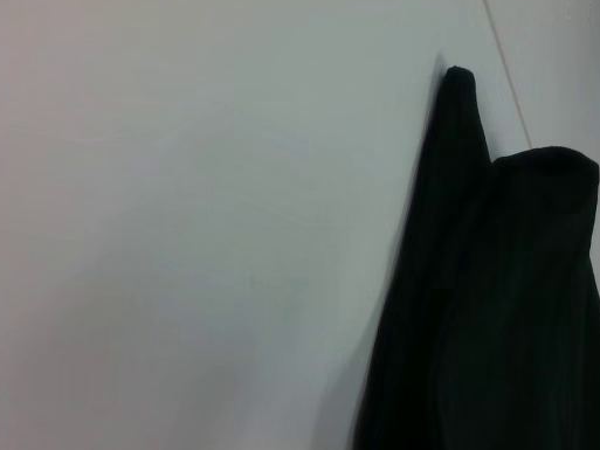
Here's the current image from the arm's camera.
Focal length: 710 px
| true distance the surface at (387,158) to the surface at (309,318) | 3.1 inches. |
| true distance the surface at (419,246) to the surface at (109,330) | 5.5 inches. |
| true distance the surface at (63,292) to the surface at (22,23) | 1.8 inches. |
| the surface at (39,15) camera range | 4.8 inches. |
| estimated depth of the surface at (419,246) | 9.6 inches. |
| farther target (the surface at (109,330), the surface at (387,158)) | The surface at (387,158). |
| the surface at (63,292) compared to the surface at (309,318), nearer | The surface at (63,292). |
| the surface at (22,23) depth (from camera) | 4.7 inches. |
